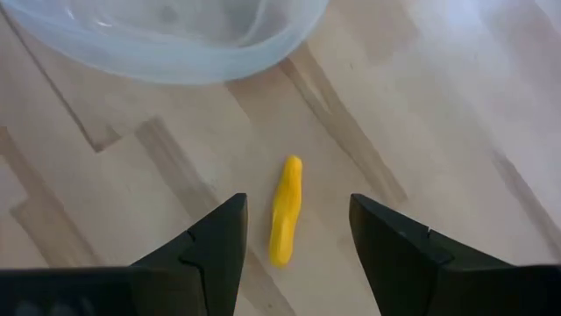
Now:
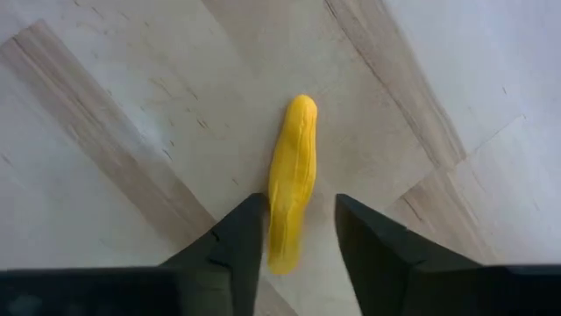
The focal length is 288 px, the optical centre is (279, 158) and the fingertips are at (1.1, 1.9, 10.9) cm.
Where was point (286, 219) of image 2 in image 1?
[281, 230]
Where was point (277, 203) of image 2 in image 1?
[276, 221]
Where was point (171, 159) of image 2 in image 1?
[216, 192]
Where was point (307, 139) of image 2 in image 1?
[295, 181]
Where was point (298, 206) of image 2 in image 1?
[290, 222]
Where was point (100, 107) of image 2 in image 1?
[181, 162]
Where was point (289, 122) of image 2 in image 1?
[285, 171]
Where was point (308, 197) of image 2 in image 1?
[296, 217]
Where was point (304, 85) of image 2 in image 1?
[295, 150]
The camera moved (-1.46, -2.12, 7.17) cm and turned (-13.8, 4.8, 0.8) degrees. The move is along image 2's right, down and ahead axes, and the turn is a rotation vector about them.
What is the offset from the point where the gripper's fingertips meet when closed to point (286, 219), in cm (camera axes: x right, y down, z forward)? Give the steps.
Same point in image 1: (281, 230)
Lens distortion: small
Without the rotation = (281, 230) rotated by (13.8, -4.8, -0.8) degrees = (258, 159)
Parallax in y = 159 - 219 = -60 px
Pixels from centre = 159 - 158 = 1 px
Depth = (focal length * move down - pixels from centre * move ahead) / parallax = (288 * (-2.12) - 1 * 7.17) / (-60) = (-610.56 - 7.17) / (-60) = -617.73 / (-60) = 10.3 cm
Right of the camera = (x - centre x) * depth / focal length = (286 - 279) * 10.3 / 288 = 0.3 cm
Down from the camera = (y - centre y) * depth / focal length = (219 - 158) * 10.3 / 288 = 2.2 cm
From the fingertips = (right, down, depth) - fingertips = (0.3, 2.2, 10.3) - (1.1, 1.9, 10.9) = (-0.8, 0.3, -0.6) cm
Between the fingers? yes
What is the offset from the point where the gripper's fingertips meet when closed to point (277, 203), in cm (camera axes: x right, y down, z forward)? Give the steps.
Same point in image 1: (276, 221)
Lens distortion: small
Without the rotation = (276, 221) rotated by (13.8, -4.8, -0.8) degrees = (252, 151)
Parallax in y = 151 - 203 = -52 px
Pixels from centre = 151 - 158 = -7 px
Depth = (focal length * move down - pixels from centre * move ahead) / parallax = (288 * (-2.12) - (-7) * 7.17) / (-52) = (-610.56 - (-50.19)) / (-52) = -560.37 / (-52) = 10.8 cm
Right of the camera = (x - centre x) * depth / focal length = (277 - 279) * 10.8 / 288 = -0.1 cm
Down from the camera = (y - centre y) * depth / focal length = (203 - 158) * 10.8 / 288 = 1.7 cm
From the fingertips = (right, down, depth) - fingertips = (-0.1, 1.7, 10.8) - (1.1, 1.9, 10.9) = (-1.2, -0.2, -0.1) cm
Between the fingers? yes
